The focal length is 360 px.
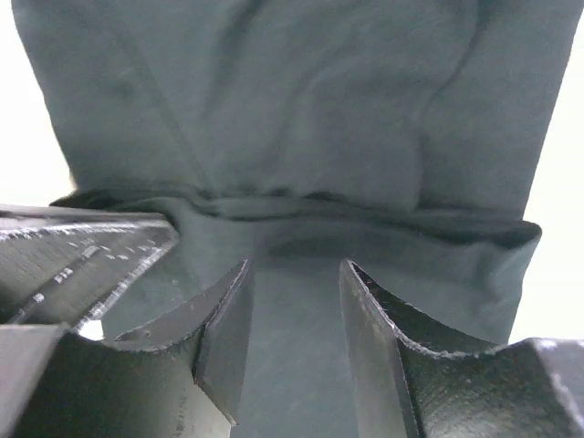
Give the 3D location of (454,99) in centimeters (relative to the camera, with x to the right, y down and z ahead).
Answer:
(5.9, -4.7, 13.4)

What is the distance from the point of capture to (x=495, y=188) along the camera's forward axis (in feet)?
0.466

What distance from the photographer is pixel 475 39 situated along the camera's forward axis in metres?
0.123

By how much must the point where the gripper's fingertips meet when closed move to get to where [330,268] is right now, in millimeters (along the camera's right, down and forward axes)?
(17, 4, 26)

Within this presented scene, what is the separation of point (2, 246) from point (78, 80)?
87 millimetres

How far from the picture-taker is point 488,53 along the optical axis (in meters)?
0.124

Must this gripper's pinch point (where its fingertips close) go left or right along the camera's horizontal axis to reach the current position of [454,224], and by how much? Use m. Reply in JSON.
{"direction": "right", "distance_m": 0.067}

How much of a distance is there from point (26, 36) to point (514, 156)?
22.4cm

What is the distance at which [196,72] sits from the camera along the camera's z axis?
15.4cm

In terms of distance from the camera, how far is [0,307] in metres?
0.140

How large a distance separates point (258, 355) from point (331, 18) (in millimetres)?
174

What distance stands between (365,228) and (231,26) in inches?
3.95

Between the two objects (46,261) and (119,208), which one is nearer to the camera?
(46,261)

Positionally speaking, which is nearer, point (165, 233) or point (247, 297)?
point (247, 297)

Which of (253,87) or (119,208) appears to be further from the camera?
(119,208)

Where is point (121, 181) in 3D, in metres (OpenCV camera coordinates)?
(-0.094, -0.023, 0.190)

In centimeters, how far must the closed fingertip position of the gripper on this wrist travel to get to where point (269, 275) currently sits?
3.9

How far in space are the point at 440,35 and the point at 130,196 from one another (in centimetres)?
16.3

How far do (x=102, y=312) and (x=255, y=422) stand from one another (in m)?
0.126

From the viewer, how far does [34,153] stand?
21.6cm

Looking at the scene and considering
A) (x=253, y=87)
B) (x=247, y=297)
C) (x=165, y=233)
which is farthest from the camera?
(x=165, y=233)

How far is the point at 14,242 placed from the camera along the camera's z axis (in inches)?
5.46

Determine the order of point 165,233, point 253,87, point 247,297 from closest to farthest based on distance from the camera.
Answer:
point 247,297 → point 253,87 → point 165,233

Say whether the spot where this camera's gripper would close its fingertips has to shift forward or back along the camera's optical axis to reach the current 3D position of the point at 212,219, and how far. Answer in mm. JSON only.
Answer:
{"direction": "forward", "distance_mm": 28}

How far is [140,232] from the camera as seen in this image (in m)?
0.174

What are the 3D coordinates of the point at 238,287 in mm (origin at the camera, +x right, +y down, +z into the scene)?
(-19, 19, 109)

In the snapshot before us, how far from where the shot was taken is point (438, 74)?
13.0 cm
